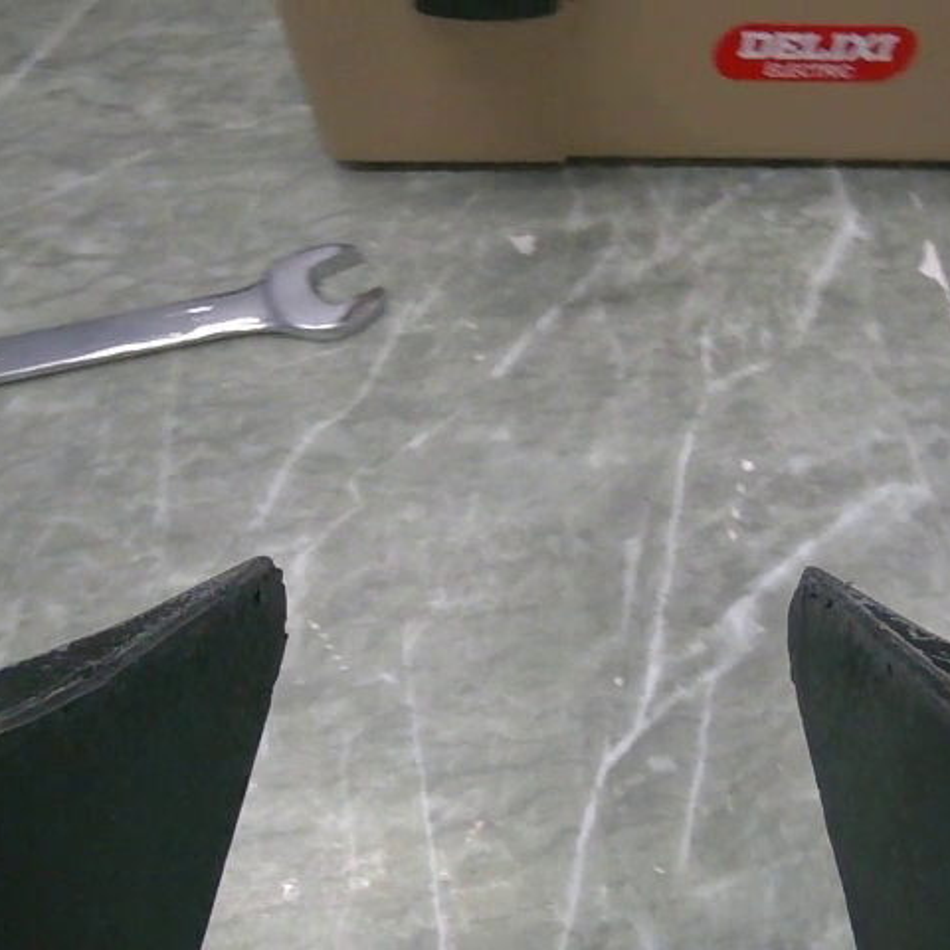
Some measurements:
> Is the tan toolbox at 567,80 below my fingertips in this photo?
No.
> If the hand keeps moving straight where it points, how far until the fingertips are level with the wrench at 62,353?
Approx. 15.9 cm.
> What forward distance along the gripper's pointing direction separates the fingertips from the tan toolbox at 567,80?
Approx. 25.4 cm.
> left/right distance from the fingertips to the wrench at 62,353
19.0 cm to the left.
